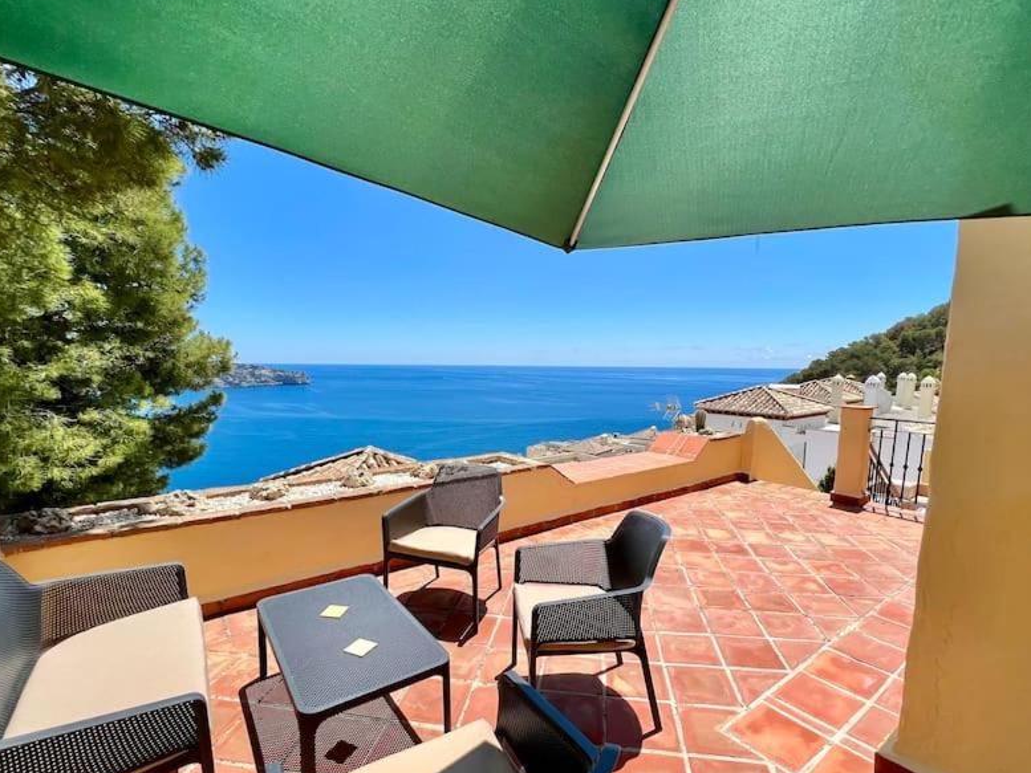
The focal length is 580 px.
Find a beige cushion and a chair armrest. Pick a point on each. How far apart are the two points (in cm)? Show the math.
Beige cushion: pixel (116, 667), depth ≈ 119.4 cm
Chair armrest: pixel (72, 759), depth ≈ 105.6 cm
Gap across the image ≈ 11.3 cm
Depth gap = 119.4 − 105.6 = 13.8 cm
Straight-line distance = √(gap across the image² + depth gap²) = √(11.3² + 13.8²) = 17.8 cm
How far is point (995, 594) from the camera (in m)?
1.145
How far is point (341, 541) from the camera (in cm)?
175.4
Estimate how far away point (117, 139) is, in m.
1.558
